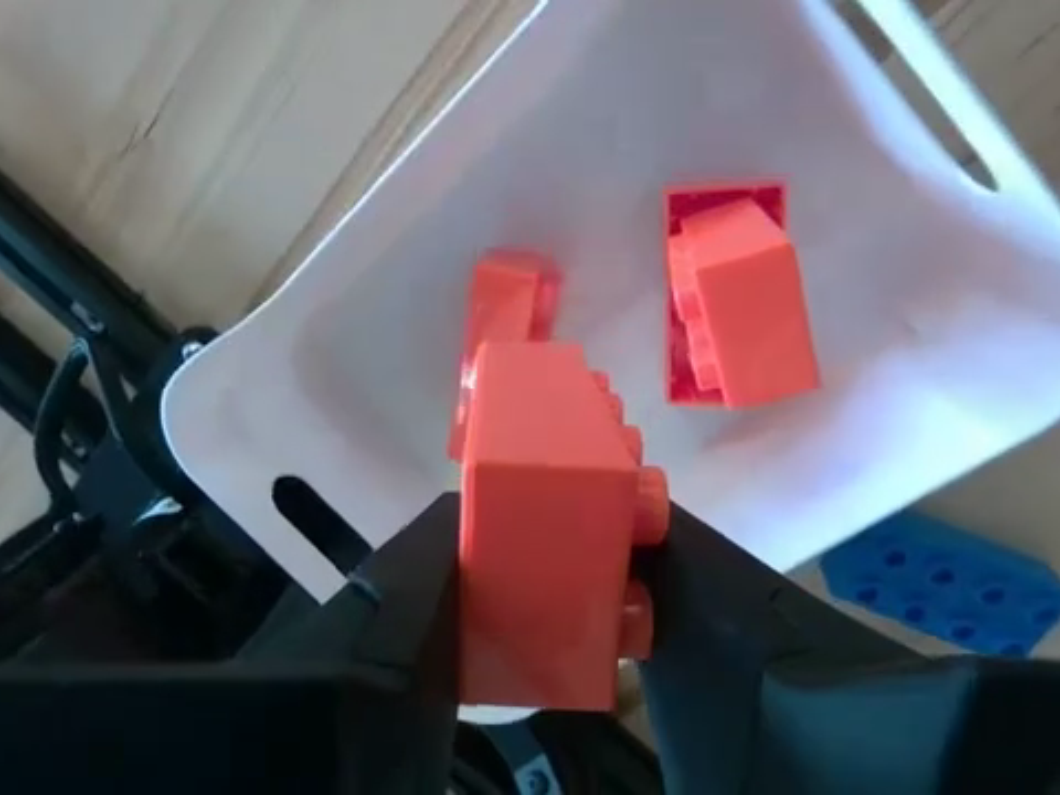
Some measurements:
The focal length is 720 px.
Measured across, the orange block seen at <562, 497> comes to 25 millimetres.
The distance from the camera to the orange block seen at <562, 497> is 80 millimetres.
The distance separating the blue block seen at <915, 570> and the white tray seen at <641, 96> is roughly 171 millimetres.
